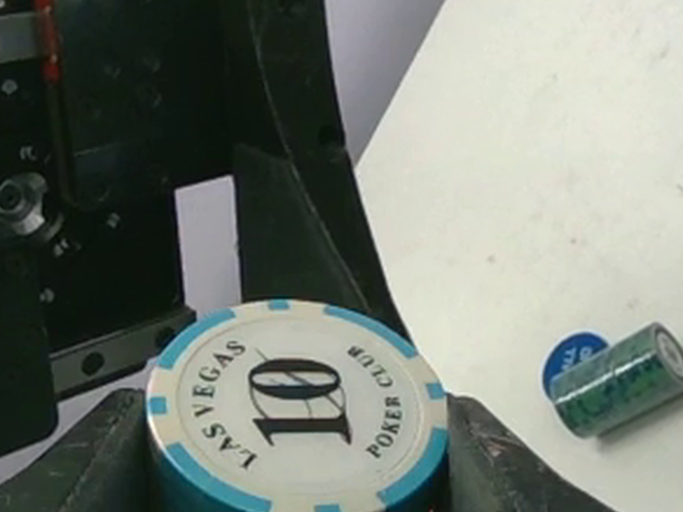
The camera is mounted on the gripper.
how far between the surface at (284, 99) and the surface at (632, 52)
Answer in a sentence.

The vector from the surface at (284, 99) to the surface at (632, 52) has a length of 56.0 centimetres.

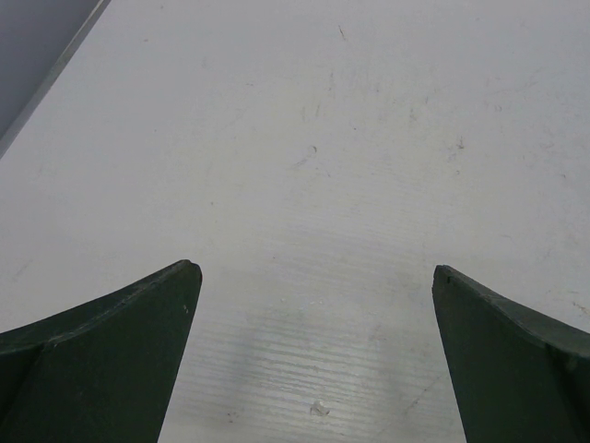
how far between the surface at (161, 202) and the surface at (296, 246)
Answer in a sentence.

The vector from the surface at (161, 202) to the surface at (296, 246) has a length of 8.7 centimetres.

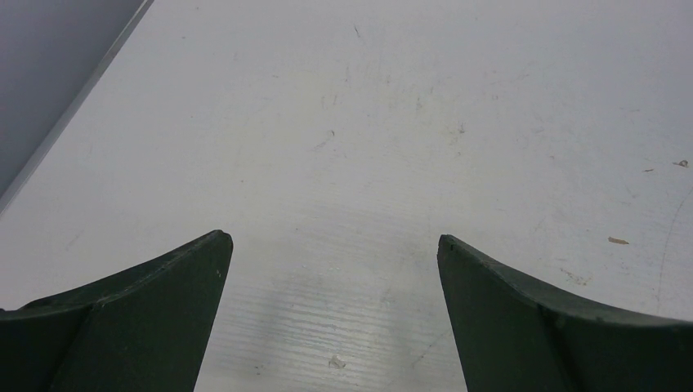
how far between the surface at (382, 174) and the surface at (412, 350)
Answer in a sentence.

The vector from the surface at (382, 174) to the surface at (412, 350) has a length of 11.4 centimetres.

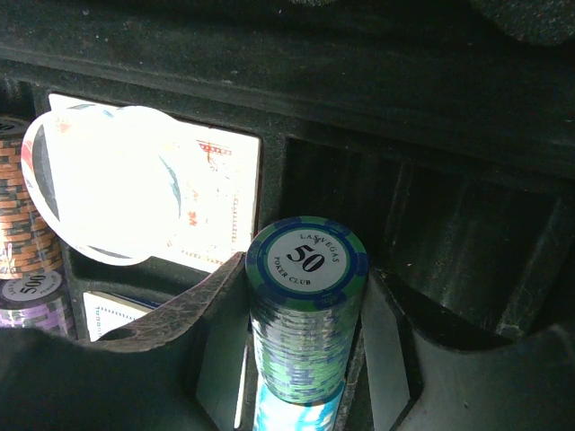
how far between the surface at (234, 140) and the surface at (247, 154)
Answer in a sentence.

The vector from the surface at (234, 140) to the surface at (247, 154) has a length of 0.7 centimetres.

